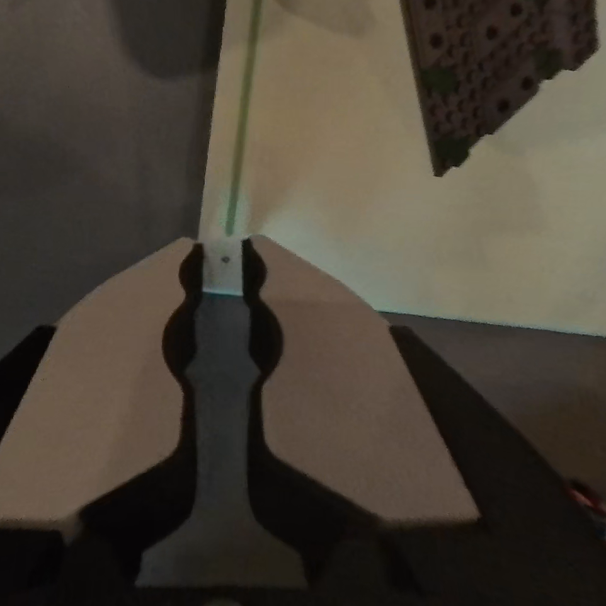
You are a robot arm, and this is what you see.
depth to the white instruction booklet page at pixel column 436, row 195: 6 in.
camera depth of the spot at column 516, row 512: 3 in.
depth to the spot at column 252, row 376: 6 in.
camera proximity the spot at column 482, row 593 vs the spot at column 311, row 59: The spot at column 482, row 593.
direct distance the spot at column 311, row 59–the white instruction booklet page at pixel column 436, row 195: 2 in.
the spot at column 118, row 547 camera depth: 3 in.
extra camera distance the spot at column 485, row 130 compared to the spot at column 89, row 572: 4 in.
